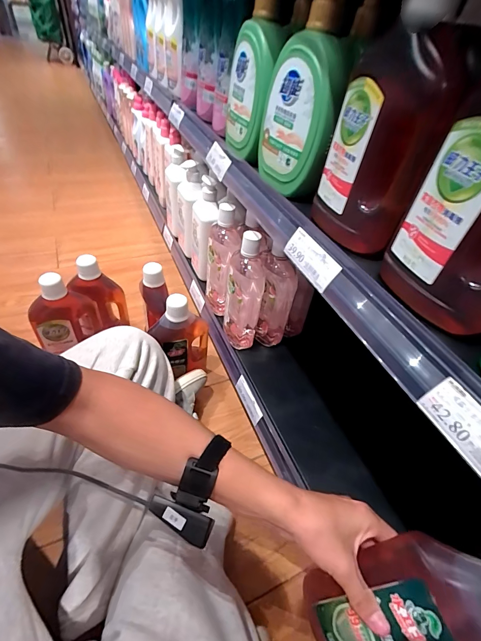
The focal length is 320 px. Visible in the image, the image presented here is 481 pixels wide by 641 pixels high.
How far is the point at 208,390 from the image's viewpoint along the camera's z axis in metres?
0.78

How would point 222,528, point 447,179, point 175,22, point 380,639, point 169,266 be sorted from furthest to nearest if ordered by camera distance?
point 169,266, point 175,22, point 222,528, point 380,639, point 447,179

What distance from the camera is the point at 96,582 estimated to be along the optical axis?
0.42 meters

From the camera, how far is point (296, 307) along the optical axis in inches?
28.91

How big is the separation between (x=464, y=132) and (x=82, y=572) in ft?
2.10

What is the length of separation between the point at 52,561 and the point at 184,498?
36.4 centimetres

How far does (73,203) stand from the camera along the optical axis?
145.4 cm

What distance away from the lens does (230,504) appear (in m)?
0.34

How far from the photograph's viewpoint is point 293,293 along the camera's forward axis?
66.5 centimetres

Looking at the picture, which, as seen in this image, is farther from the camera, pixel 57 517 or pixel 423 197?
pixel 57 517

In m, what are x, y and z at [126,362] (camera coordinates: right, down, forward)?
(-0.178, 0.066, 0.499)

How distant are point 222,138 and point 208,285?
1.036 feet

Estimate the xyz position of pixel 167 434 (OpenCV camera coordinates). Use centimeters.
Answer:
(-7.8, 12.1, 33.8)

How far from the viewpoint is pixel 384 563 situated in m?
0.36

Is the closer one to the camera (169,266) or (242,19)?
(242,19)

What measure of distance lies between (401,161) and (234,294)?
14.86 inches

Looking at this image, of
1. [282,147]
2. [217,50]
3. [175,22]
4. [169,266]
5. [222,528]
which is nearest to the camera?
[282,147]

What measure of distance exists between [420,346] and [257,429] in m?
0.40

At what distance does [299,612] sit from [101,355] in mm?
509

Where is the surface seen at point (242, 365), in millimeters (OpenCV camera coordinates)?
(4, 98, 691)

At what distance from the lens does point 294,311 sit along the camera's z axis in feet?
2.42

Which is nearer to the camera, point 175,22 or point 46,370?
point 46,370

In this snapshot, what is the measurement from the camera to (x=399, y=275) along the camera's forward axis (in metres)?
0.35
